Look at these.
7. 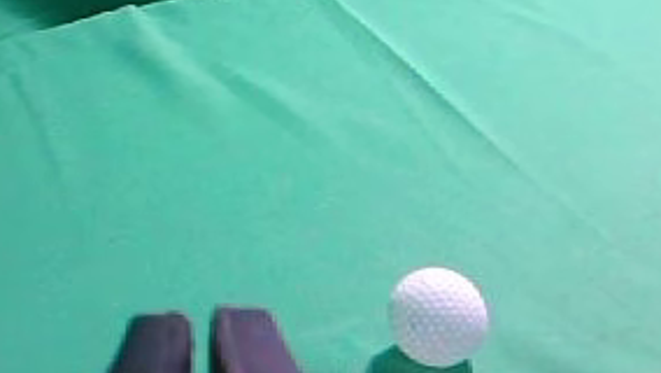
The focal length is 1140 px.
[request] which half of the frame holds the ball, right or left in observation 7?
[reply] Right
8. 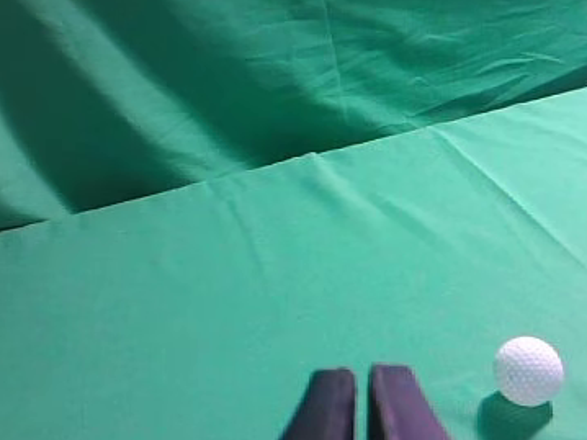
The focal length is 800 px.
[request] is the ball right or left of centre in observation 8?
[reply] Right
